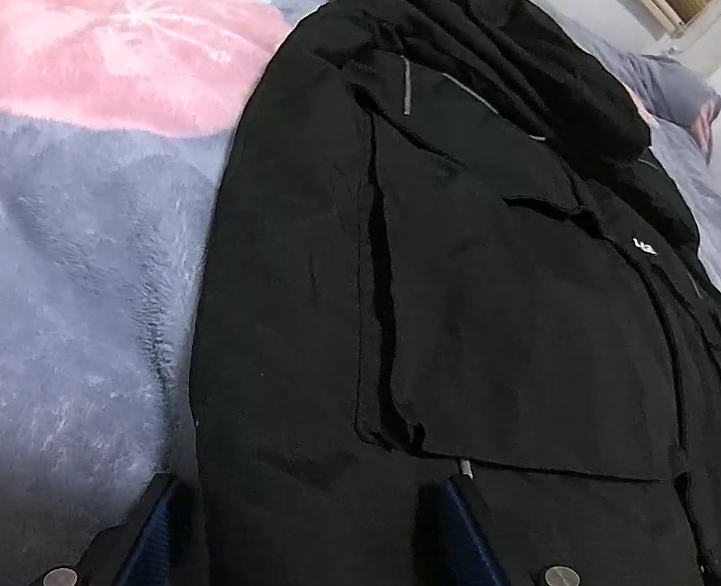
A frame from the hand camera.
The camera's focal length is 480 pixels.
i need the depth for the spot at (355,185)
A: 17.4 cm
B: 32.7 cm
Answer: A
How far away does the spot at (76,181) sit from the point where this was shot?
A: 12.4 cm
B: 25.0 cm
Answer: A
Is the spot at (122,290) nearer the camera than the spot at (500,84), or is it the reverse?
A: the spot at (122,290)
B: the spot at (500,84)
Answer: A
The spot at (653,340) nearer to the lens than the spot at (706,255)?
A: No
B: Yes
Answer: B
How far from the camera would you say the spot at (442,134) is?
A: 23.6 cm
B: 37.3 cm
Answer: A
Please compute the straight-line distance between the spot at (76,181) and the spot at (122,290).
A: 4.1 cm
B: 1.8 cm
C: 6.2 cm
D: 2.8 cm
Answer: A
